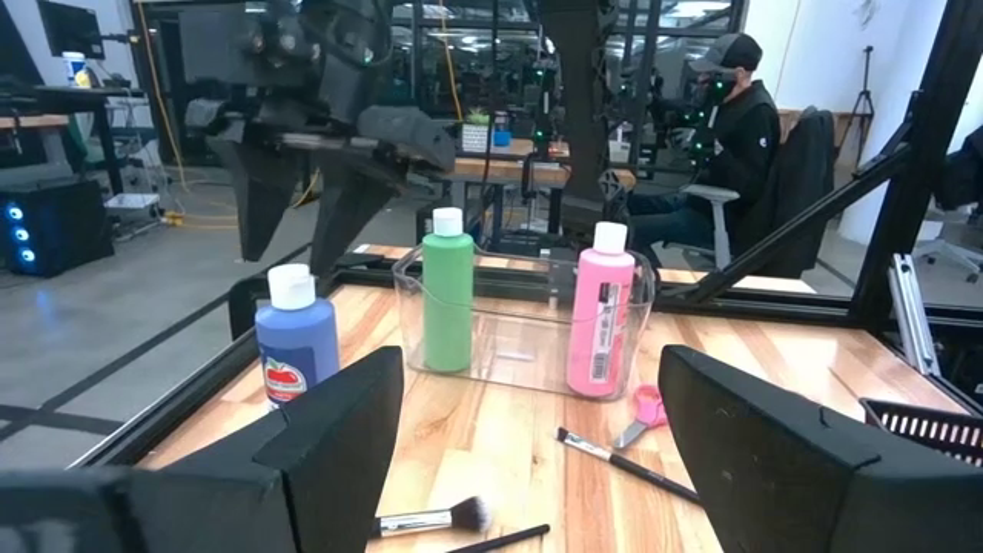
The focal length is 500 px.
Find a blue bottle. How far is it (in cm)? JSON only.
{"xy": [295, 321], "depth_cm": 31.1}
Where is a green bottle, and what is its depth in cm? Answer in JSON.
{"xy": [449, 245], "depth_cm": 46.3}
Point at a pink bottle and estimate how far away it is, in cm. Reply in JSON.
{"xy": [605, 268], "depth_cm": 43.9}
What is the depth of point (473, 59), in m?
4.188
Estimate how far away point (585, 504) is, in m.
0.358
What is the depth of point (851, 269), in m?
3.192
